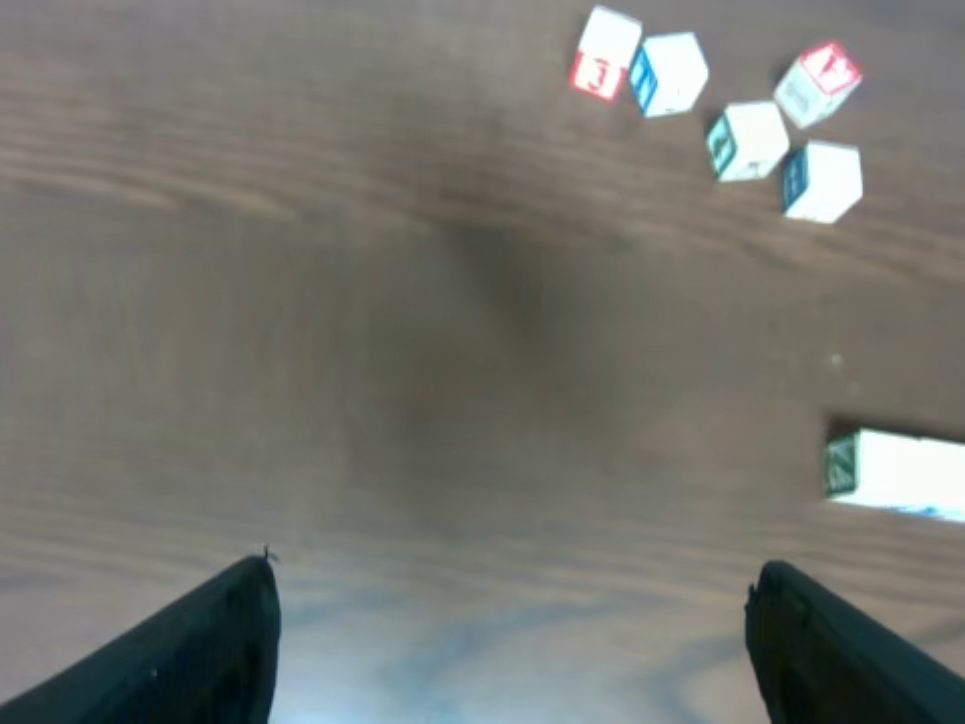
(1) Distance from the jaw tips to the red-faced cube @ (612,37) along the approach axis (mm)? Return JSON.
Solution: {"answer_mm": 323}
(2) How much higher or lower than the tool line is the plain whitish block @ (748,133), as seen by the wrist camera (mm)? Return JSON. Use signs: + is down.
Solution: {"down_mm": -30}
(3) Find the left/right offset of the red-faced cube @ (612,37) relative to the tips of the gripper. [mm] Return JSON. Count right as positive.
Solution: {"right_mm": 53}
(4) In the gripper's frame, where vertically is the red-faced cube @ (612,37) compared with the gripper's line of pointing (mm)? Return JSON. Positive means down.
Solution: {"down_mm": -76}
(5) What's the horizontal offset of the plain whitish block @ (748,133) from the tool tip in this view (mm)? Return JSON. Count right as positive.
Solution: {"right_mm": 125}
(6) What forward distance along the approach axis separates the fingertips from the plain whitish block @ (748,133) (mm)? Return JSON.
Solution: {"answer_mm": 294}
